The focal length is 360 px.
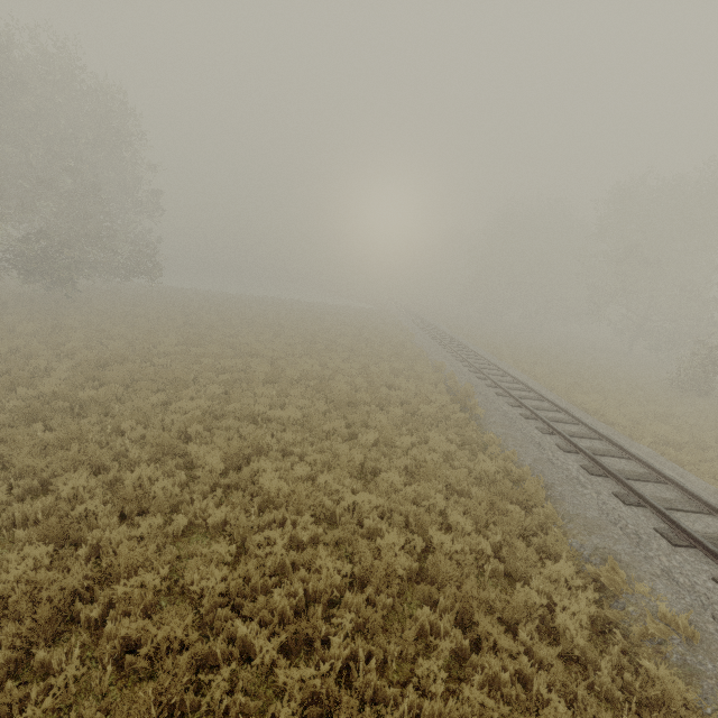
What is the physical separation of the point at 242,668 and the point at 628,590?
583 centimetres

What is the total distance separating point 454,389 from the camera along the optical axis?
15.8 meters

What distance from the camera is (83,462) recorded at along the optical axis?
24.9ft

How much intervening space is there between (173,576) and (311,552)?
6.99ft

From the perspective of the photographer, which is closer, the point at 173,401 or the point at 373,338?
the point at 173,401

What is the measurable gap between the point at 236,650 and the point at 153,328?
20978 mm

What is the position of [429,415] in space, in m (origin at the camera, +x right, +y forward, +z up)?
(2.47, 12.66, -2.00)

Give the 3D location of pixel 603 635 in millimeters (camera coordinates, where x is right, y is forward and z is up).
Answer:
(3701, 5445, -4195)

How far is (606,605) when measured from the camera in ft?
18.5

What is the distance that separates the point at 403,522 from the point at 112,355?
1344cm

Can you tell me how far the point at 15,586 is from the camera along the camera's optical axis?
446cm

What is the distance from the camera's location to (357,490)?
797cm

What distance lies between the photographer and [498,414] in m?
13.3

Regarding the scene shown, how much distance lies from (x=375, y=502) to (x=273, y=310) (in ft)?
98.3

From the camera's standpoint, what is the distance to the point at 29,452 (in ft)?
25.4

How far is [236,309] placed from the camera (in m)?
33.5

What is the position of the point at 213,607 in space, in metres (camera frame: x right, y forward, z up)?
(-2.03, 5.01, -3.47)

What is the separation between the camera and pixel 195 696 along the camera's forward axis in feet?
13.4

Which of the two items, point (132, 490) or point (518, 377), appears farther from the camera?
point (518, 377)

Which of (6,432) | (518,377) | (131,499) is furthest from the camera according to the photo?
(518,377)

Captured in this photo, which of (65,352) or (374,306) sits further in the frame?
(374,306)

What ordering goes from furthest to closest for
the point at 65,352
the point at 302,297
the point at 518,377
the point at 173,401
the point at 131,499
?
the point at 302,297 > the point at 518,377 > the point at 65,352 > the point at 173,401 > the point at 131,499
